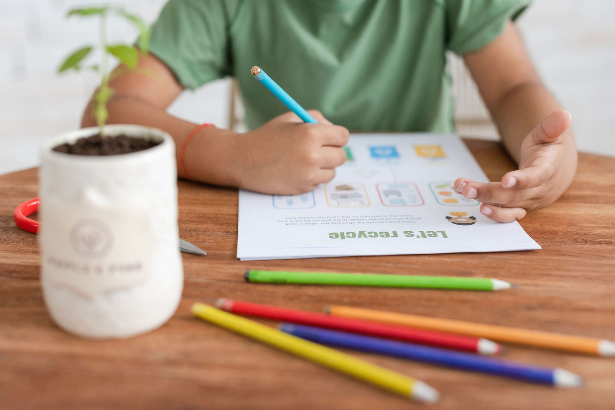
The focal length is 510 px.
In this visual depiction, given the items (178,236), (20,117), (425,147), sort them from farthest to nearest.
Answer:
(20,117) → (425,147) → (178,236)

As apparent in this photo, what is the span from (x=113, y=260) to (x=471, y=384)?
0.21 m

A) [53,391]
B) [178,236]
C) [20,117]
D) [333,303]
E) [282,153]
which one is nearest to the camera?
[53,391]

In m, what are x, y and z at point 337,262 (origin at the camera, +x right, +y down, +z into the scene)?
(0.02, 0.05, 0.41)

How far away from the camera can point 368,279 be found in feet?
1.23

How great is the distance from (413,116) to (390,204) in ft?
1.41

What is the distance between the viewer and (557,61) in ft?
6.68

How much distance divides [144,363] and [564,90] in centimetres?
217

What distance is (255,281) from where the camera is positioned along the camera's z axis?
379 millimetres

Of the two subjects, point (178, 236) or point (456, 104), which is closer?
point (178, 236)

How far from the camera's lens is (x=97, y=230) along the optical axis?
275 millimetres

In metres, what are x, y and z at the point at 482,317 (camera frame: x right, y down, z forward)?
(0.12, 0.07, 0.34)

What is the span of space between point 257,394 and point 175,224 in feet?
0.37

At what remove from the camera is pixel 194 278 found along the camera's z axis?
0.39 meters

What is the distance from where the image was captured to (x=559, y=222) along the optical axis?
49 centimetres

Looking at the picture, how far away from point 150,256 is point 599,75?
7.31 ft

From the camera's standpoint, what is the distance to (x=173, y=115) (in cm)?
63

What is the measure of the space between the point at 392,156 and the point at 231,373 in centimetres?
42

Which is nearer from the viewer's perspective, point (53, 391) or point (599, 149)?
point (53, 391)

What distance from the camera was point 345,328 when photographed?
12.4 inches

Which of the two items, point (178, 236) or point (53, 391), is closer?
point (53, 391)

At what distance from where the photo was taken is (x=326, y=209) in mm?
509

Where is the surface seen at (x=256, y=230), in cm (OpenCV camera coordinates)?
(-5, 2, 46)
